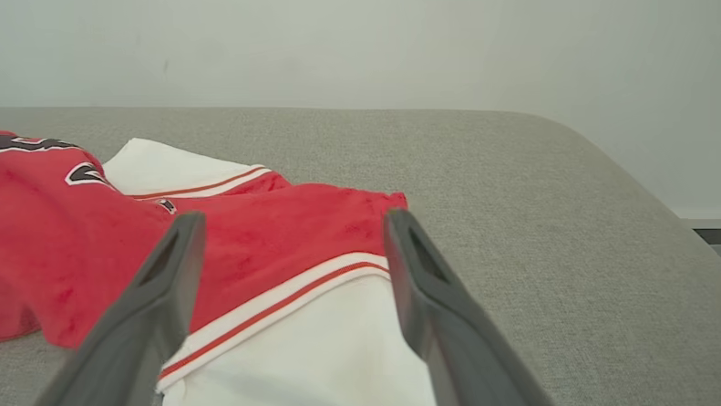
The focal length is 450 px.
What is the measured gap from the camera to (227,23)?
61.1 cm

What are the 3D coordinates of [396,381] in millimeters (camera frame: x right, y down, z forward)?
(18, 90, 227)

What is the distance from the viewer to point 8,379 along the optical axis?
200mm

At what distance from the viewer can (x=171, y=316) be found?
0.082m

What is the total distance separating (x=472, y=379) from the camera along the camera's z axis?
7.2 centimetres

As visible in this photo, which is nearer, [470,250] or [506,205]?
[470,250]

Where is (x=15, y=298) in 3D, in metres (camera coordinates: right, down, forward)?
(-0.176, 0.049, 0.207)

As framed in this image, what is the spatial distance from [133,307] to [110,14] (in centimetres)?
65.3

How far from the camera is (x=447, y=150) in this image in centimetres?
42.8

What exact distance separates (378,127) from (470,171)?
11.7 centimetres

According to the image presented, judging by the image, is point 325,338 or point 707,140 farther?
point 707,140

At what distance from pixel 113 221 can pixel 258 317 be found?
9.1cm

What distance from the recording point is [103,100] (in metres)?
0.644

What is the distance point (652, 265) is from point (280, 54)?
1.690 feet

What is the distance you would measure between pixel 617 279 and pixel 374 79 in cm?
46.2

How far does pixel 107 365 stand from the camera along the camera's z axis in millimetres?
65

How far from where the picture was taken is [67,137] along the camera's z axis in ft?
1.274

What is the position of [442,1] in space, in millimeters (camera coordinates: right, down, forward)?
(110, -276, 631)

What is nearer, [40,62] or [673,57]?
[40,62]

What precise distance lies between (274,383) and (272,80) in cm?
53.2

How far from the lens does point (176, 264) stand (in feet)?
0.289

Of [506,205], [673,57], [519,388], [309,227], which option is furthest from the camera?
[673,57]

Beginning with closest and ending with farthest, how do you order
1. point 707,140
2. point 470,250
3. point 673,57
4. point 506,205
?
point 470,250 → point 506,205 → point 673,57 → point 707,140
